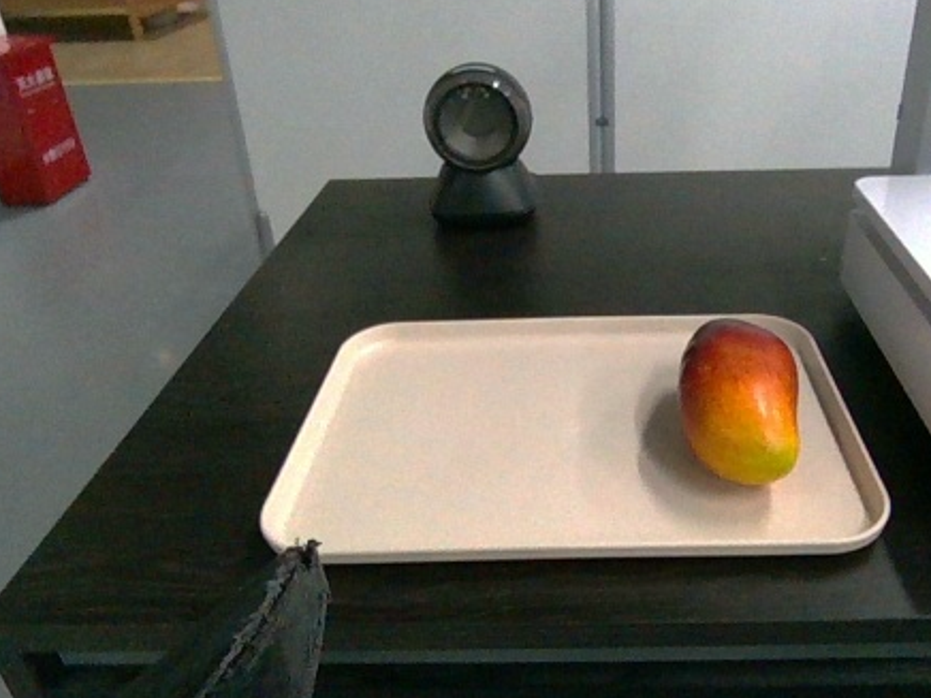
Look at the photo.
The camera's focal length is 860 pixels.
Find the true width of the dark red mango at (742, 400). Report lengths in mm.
58mm
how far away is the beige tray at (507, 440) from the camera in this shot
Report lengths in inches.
19.0in
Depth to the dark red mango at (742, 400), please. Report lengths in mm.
419mm
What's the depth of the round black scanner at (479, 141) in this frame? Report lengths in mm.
738mm
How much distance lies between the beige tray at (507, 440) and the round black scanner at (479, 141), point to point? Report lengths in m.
0.349m
